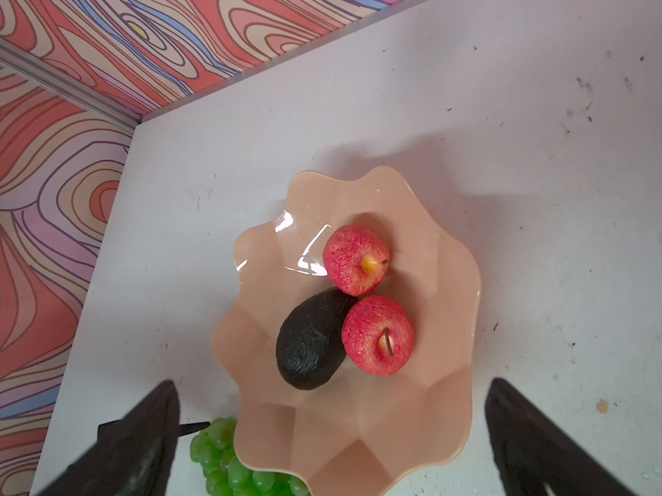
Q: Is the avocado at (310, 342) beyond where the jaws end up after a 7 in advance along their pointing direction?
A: No
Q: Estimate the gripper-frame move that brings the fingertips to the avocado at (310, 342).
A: You'd move 1.4 cm to the left, 13.4 cm down and 14.1 cm forward.
